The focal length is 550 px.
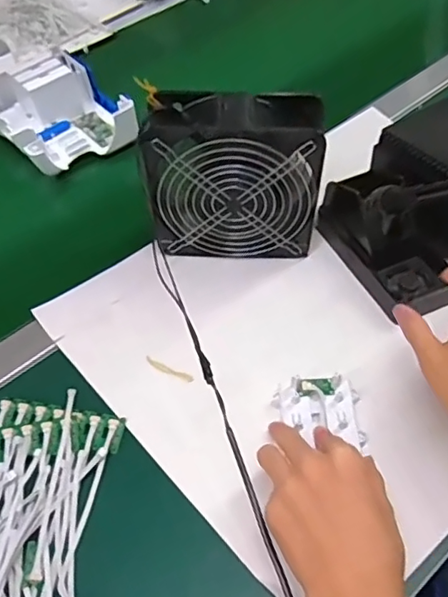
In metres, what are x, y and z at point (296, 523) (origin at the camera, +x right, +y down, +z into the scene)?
(0.044, 0.137, 0.324)

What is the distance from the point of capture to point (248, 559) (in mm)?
374

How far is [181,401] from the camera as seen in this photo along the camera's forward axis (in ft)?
1.51

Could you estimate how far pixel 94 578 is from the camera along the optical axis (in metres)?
0.37

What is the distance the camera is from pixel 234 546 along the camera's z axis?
0.38 metres

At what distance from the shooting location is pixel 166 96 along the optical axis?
1.572 feet

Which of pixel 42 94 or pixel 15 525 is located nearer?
pixel 15 525

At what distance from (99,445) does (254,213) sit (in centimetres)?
24.4

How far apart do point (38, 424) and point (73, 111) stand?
43.0 centimetres

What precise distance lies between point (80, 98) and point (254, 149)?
1.162 feet

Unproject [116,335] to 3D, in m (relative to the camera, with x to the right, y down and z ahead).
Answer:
(-0.099, 0.035, 0.505)

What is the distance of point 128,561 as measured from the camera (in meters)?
0.38

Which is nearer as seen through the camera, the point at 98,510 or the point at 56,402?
the point at 98,510

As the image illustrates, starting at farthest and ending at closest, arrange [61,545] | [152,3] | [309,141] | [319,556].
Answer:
[152,3] > [309,141] > [61,545] > [319,556]

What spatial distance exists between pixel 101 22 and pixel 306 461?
760 millimetres

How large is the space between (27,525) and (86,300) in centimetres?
21.3

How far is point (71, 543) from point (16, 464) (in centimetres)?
7.8

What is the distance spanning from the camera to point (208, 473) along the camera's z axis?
420 mm

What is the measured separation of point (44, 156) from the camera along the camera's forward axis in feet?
2.03

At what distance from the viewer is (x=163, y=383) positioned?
1.549 feet

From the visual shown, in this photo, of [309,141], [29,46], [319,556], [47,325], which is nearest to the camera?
[319,556]

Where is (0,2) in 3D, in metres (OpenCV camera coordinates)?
(-0.339, -0.446, 0.884)

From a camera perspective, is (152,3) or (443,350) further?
(152,3)
